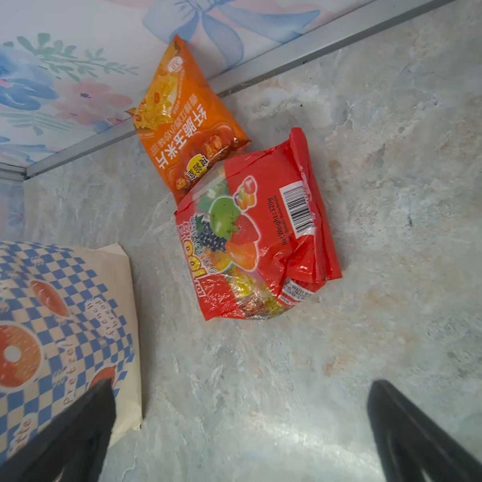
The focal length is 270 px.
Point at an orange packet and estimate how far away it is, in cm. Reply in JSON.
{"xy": [189, 131], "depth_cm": 30.6}
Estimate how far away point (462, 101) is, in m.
0.210
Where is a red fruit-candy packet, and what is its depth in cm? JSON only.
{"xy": [256, 238], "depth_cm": 24.5}
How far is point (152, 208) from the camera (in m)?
0.402
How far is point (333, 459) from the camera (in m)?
0.260
